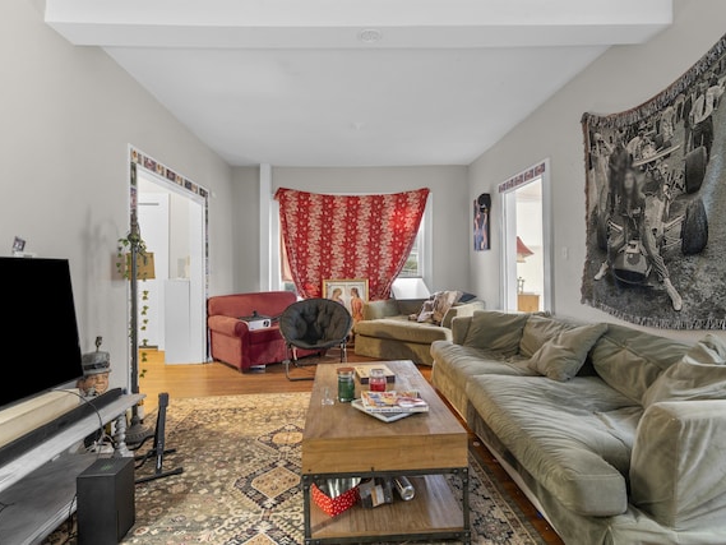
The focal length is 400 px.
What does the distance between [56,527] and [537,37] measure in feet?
11.1

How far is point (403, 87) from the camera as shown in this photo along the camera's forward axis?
3.21 m

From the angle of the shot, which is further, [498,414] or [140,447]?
[140,447]

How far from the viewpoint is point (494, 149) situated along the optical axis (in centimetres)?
475

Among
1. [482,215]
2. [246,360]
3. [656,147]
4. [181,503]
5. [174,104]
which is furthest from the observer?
[482,215]

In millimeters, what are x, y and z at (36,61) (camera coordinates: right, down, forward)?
(-1719, -1109, 2085)

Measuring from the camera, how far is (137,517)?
72.1 inches

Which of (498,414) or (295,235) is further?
(295,235)

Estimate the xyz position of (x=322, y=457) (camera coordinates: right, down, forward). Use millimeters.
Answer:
(-161, 728, 1565)

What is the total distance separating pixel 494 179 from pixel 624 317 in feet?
8.59

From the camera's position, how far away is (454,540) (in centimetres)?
164

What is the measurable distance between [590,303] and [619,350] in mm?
643

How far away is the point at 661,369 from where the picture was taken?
1991mm

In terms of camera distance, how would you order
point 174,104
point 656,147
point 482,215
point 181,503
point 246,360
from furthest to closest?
1. point 482,215
2. point 246,360
3. point 174,104
4. point 656,147
5. point 181,503

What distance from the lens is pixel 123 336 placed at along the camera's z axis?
9.55 feet

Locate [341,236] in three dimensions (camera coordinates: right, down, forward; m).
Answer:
(-0.31, -0.52, 5.74)

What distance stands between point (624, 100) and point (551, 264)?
1365mm

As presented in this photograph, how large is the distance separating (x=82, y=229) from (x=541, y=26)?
9.71 ft

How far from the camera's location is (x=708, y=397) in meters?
1.47

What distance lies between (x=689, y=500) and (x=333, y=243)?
4.85m

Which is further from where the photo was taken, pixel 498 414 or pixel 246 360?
pixel 246 360

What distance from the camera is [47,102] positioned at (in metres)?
2.17

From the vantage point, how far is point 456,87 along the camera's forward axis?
10.6ft
